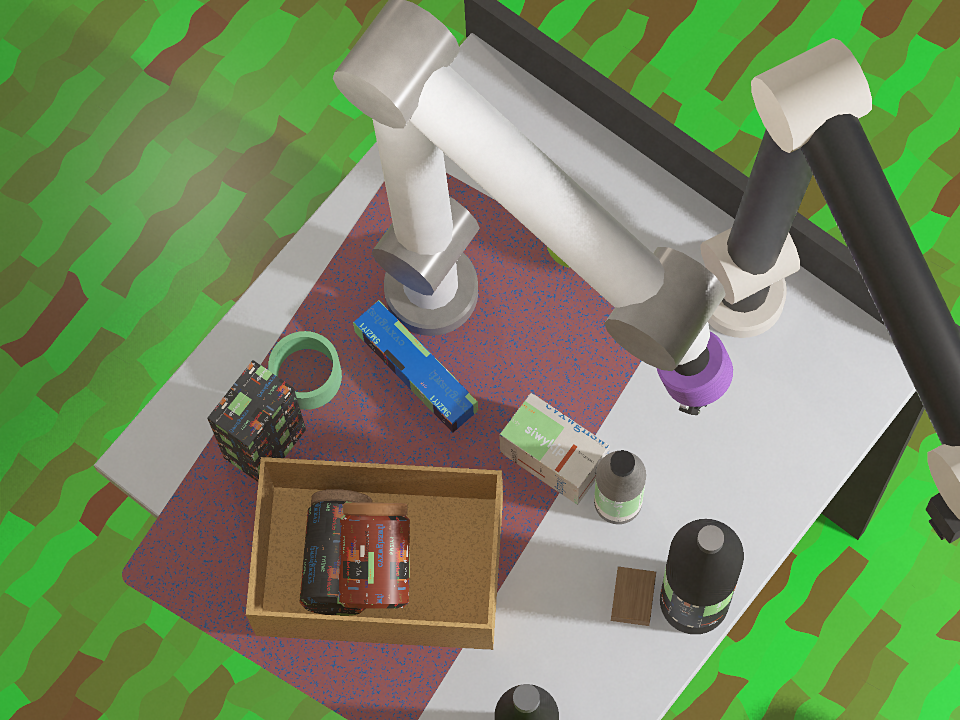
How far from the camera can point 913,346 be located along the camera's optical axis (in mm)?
2573

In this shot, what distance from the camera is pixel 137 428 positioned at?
3.214 m

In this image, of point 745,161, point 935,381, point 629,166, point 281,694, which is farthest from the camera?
point 745,161

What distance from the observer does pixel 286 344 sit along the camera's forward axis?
10.504 ft

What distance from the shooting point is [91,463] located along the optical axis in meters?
4.132

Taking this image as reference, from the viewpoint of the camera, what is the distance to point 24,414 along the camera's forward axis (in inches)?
163.89

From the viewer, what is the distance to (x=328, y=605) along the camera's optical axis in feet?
10.056

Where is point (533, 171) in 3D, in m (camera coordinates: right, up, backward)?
(0.057, 0.201, -2.642)

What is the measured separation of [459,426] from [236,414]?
1.051 ft

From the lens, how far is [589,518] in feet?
10.373

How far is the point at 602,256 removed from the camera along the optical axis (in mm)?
2674

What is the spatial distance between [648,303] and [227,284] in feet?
5.448

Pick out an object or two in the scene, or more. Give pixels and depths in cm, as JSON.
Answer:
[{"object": "box", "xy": [415, 366], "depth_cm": 318.9}]

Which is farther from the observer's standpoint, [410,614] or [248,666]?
[248,666]

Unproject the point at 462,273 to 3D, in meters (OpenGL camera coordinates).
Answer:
(-0.023, 0.113, -3.235)

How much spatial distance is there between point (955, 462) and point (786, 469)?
618 millimetres

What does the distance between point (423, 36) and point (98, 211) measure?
1.797m

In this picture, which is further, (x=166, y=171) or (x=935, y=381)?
(x=166, y=171)
